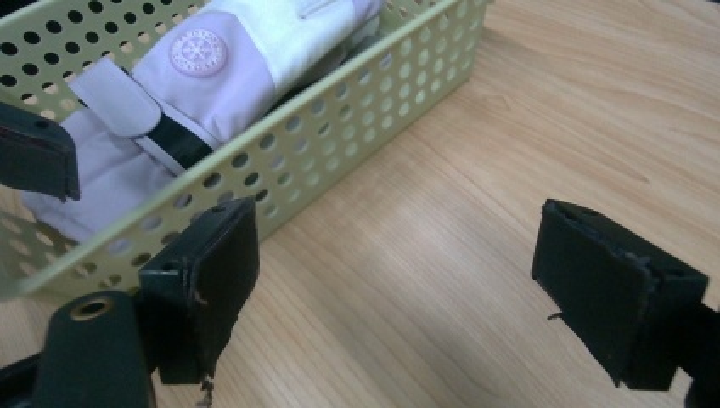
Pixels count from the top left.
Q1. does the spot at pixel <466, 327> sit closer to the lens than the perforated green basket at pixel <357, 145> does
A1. Yes.

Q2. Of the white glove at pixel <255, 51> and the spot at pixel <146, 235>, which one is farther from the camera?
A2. The white glove at pixel <255, 51>.

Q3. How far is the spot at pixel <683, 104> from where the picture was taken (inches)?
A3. 9.5 inches.

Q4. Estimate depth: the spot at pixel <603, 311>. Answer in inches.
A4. 2.9 inches.

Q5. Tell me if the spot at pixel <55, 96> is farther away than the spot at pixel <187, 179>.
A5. Yes.

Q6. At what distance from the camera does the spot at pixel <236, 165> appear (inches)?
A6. 6.5 inches.

